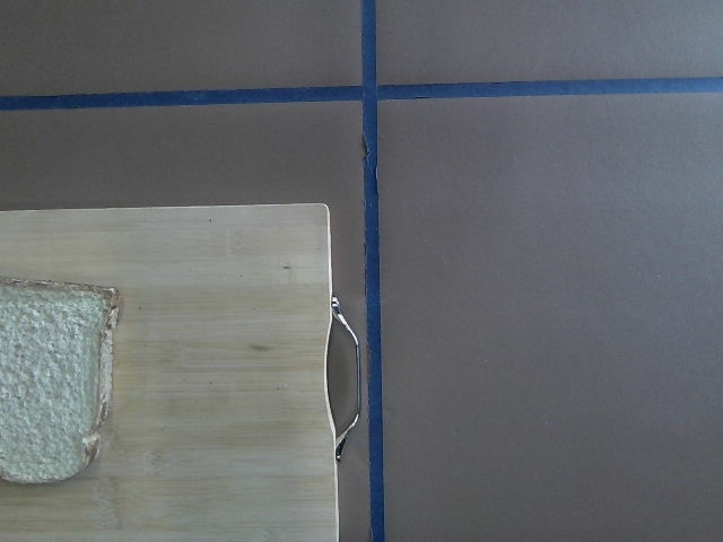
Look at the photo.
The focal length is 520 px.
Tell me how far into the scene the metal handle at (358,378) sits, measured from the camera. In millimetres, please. Close to 379 millimetres.
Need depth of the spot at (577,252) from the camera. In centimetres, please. Roughly 37.7 centimetres from the viewpoint.
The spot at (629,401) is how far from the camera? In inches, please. It's about 14.9 inches away.
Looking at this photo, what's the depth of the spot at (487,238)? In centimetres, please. I'd say 37.7 centimetres.
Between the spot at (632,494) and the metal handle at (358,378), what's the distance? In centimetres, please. My estimate is 21.6 centimetres.
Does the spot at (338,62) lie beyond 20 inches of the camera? nope
